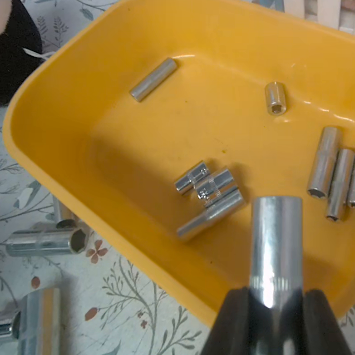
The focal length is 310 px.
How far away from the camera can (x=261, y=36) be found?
21.4 cm

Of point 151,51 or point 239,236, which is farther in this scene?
point 151,51

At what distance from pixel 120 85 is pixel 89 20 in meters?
0.150

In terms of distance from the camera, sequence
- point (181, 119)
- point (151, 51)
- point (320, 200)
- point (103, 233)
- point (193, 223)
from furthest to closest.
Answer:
point (151, 51)
point (181, 119)
point (193, 223)
point (320, 200)
point (103, 233)

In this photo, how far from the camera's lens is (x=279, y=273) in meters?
0.092

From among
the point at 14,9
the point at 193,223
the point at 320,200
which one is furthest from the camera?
the point at 14,9

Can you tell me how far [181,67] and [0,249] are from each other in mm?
190

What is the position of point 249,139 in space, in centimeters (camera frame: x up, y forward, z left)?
(2.7, 23.2, -5.5)

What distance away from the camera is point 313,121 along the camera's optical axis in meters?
0.215

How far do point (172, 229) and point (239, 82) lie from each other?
0.126m

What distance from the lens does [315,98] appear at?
21.6cm

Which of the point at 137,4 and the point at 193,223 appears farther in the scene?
the point at 137,4

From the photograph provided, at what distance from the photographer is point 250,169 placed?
221mm

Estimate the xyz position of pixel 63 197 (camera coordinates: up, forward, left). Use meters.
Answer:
(-0.008, 0.189, 0.056)

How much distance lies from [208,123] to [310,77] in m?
0.090

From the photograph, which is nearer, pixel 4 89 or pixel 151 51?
pixel 151 51

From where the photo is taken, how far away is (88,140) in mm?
284

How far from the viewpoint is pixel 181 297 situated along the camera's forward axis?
14.0 centimetres

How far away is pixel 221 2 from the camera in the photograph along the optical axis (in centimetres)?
22.1

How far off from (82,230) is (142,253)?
0.115 m

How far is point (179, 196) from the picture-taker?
0.236 meters

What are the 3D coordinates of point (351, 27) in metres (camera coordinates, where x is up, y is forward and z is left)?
(0.115, 0.212, -0.140)

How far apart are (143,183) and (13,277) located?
10.2 cm
